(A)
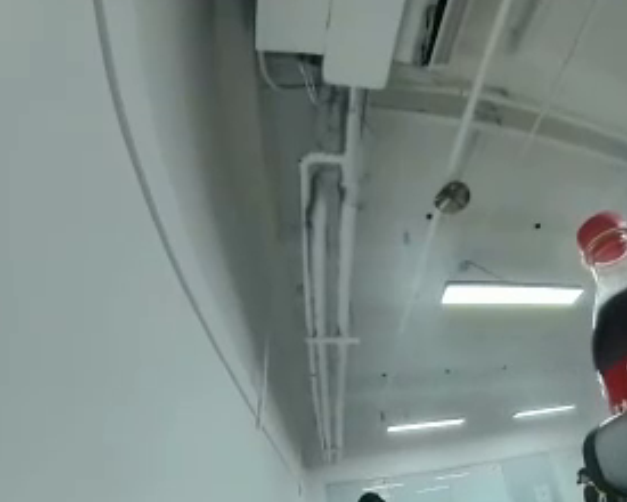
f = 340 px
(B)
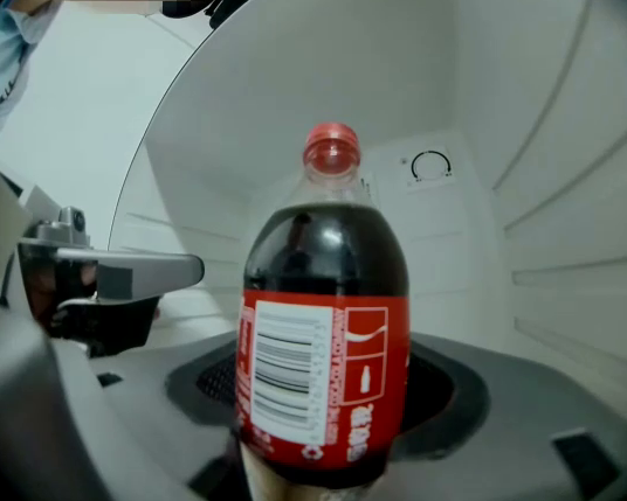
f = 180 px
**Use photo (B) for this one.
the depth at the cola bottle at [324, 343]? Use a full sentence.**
As far as I can tell, the cola bottle at [324, 343] is 0.2 ft from the camera.

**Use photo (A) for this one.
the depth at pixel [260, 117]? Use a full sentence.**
Seen from the camera, pixel [260, 117] lies at a depth of 6.3 ft.

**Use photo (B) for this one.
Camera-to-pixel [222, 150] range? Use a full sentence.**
Looking through the camera, pixel [222, 150] is about 0.7 ft away.

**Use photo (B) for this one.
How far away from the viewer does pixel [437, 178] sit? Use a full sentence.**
Pixel [437, 178] lies at roughly 0.5 ft from the camera.

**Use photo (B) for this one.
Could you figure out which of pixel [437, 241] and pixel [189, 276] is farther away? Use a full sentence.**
Of pixel [437, 241] and pixel [189, 276], the more distant from the viewpoint is pixel [437, 241].

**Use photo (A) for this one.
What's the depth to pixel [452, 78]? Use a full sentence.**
The camera is separated from pixel [452, 78] by 6.0 ft.

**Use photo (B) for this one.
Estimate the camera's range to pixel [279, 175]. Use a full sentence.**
In camera coordinates, pixel [279, 175] has a depth of 0.9 ft.

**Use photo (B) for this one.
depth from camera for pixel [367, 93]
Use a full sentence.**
As far as I can tell, pixel [367, 93] is 0.4 ft from the camera.

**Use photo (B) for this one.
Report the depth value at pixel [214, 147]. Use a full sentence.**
Pixel [214, 147] appears at a camera distance of 0.6 ft.

